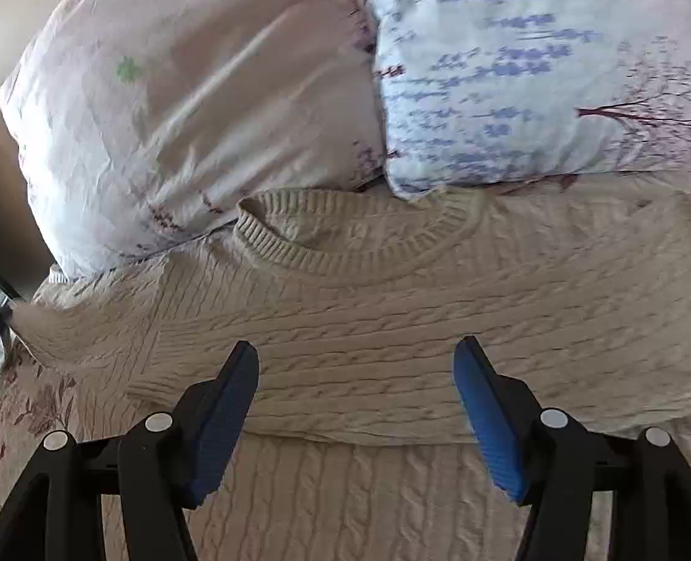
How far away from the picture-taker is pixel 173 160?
29.5cm

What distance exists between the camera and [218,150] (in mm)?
294

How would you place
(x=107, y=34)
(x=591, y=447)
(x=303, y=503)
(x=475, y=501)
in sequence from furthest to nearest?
(x=107, y=34), (x=303, y=503), (x=475, y=501), (x=591, y=447)

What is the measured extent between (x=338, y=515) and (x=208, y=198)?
281 mm

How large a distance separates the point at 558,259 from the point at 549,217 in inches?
1.45

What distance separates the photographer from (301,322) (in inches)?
10.10

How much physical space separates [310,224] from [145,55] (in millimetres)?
205

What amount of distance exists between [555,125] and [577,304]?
0.392ft

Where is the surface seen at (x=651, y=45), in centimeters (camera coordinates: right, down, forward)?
(19.6, -14.5, 14.5)

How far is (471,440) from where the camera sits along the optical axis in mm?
167

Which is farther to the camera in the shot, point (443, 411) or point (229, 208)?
point (229, 208)

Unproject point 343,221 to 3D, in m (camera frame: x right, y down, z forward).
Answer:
(-0.002, -0.048, 0.309)

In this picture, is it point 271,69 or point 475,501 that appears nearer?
point 475,501

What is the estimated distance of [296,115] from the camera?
11.02 inches

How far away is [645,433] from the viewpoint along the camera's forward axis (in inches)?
2.45

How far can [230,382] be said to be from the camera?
0.10m

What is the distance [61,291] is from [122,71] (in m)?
0.42

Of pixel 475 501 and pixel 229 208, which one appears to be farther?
pixel 229 208

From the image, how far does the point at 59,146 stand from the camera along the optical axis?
0.29 m

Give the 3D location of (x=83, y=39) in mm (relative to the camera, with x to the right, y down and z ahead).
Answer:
(-243, -211, 230)

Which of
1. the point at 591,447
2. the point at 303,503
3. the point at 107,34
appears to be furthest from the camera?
the point at 107,34

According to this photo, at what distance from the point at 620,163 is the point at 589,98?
58 millimetres

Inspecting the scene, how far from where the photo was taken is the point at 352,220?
1.006 feet
